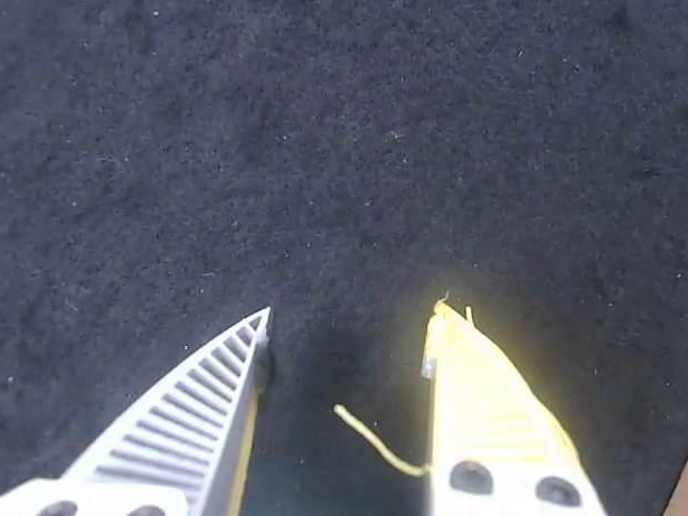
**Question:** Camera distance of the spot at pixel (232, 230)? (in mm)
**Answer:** Close to 159 mm.

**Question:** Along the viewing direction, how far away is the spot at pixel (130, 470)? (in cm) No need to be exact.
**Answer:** Around 8 cm.

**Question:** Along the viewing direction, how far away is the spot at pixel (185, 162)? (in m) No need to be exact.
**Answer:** 0.16 m, roughly.

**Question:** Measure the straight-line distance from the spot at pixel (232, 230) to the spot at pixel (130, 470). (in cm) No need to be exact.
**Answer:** About 9 cm, straight-line.

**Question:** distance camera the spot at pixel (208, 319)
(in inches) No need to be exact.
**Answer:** 6 in or so.

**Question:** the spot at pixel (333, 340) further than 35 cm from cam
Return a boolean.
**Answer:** False

